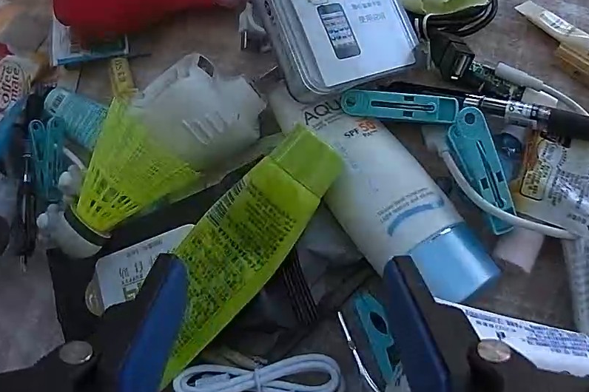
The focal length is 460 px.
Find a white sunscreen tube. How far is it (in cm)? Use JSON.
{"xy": [377, 170], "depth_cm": 19.4}
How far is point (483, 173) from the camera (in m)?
0.182
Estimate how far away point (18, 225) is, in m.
0.257
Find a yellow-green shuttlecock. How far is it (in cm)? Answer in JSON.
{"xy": [127, 170], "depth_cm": 21.9}
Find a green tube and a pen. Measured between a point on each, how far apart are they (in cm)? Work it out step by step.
Green tube: at (254, 222), depth ~ 19.3 cm
Pen: at (563, 117), depth ~ 17.8 cm
Difference across the image ~ 14.7 cm
Depth difference = 19.3 - 17.8 = 1.5 cm
Total distance = sqrt(difference across the image**2 + depth difference**2) = sqrt(14.7**2 + 1.5**2) = 14.8 cm
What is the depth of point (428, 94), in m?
0.215
